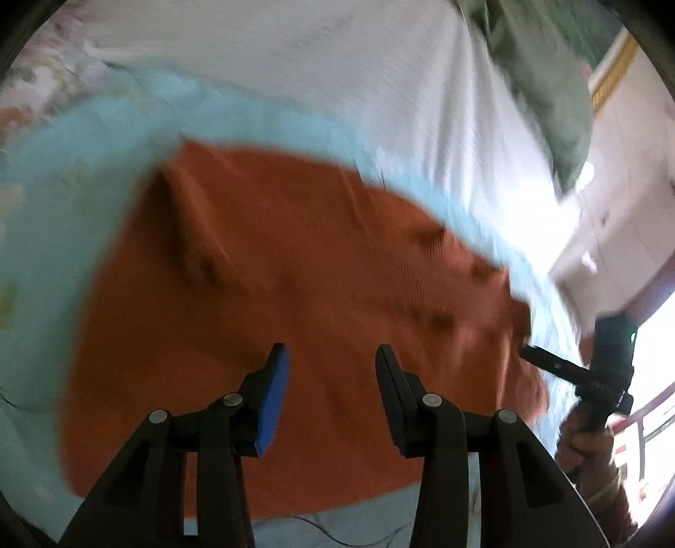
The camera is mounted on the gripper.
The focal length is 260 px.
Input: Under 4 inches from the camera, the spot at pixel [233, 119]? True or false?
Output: False
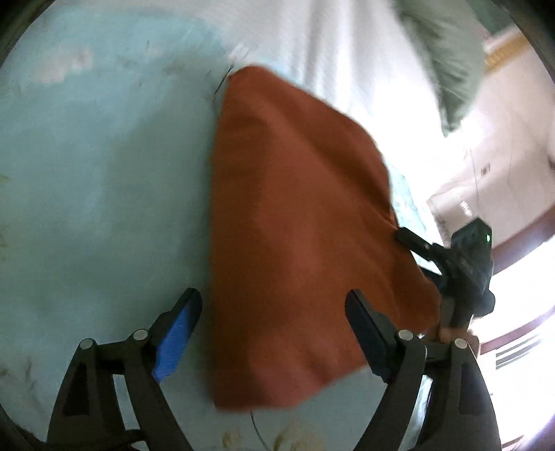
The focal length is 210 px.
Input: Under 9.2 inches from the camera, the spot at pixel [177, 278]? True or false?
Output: True
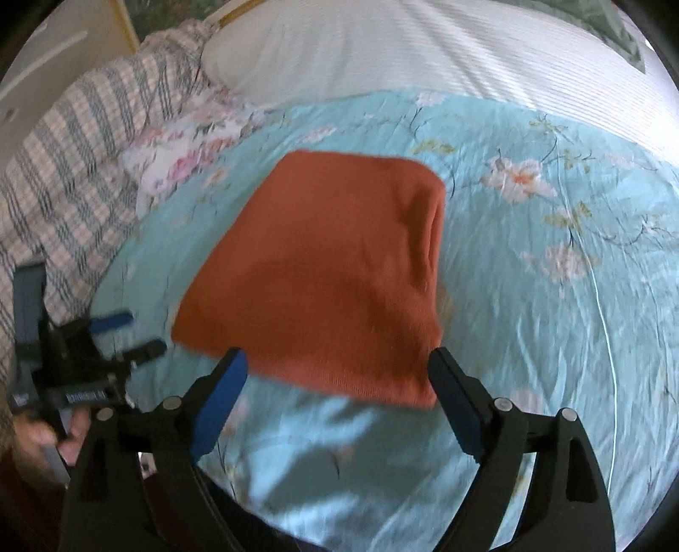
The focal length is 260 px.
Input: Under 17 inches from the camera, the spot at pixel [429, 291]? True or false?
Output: True
